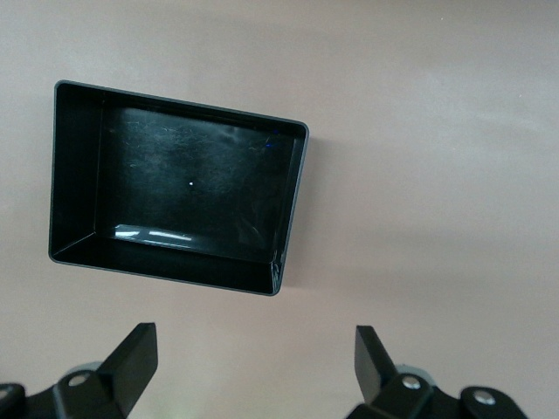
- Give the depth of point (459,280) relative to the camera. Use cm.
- Around 56.6 cm.
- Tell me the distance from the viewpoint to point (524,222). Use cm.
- Around 54.8 cm.
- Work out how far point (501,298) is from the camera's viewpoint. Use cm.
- Around 57.2 cm.
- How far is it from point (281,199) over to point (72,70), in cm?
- Around 36.7 cm.
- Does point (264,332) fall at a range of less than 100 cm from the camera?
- Yes.
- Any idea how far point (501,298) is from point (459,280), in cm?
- Around 8.2 cm.
